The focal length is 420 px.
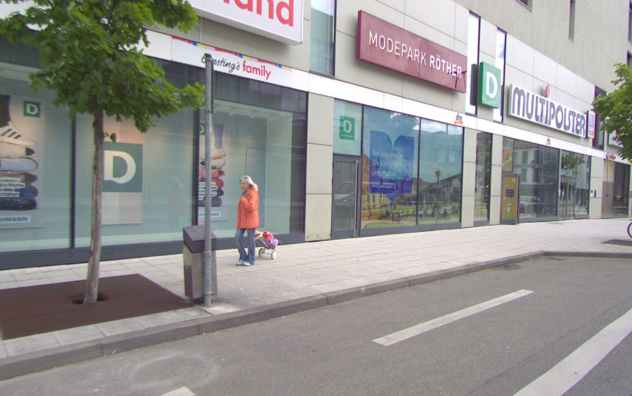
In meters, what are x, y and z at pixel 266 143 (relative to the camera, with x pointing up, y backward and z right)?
(1.39, -11.20, -1.33)

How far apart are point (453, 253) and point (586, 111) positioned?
64.6ft

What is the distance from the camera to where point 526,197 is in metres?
21.1

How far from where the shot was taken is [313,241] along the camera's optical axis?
35.1 feet

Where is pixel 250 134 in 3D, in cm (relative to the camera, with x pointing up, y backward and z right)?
(159, -1084, -172)

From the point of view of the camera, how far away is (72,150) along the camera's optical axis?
312 inches

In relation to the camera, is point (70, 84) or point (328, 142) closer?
point (70, 84)

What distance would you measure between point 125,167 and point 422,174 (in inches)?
369

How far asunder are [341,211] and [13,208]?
7.51 metres

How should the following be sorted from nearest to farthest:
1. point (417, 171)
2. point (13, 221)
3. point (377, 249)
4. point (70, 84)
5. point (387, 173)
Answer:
point (70, 84), point (13, 221), point (377, 249), point (387, 173), point (417, 171)

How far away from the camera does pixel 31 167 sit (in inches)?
256

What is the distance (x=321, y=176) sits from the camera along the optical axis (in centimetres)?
1086

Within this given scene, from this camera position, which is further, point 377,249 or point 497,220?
point 497,220

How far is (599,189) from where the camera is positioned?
2731 cm

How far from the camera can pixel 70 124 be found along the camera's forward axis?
25.4ft

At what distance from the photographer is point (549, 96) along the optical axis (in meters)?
20.6

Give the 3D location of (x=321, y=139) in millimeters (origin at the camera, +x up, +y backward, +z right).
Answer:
(1444, -10827, 143)

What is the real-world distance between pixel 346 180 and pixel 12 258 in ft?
25.4

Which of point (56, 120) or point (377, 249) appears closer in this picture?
point (56, 120)

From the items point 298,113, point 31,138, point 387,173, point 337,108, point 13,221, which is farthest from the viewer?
point 387,173

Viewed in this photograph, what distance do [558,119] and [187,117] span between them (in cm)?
1943

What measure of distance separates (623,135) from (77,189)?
1533cm

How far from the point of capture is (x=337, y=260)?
8.33m
